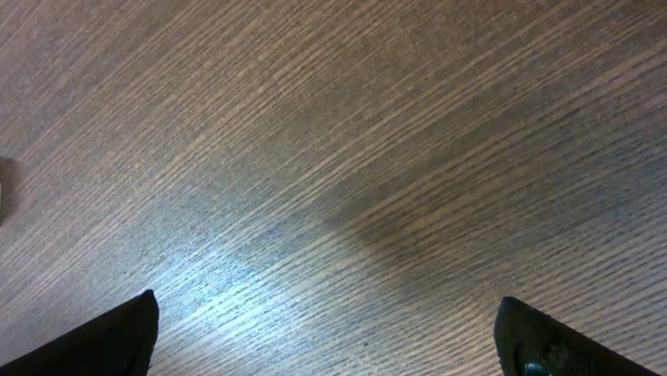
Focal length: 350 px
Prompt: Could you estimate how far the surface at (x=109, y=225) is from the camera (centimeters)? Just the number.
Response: 18.4

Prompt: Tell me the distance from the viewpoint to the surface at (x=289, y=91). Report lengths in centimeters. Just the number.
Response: 15.4

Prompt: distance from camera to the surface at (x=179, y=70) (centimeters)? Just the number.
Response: 17.1

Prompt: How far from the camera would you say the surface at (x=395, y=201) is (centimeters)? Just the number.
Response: 14.1

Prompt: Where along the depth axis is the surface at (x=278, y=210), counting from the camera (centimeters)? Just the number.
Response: 15.6

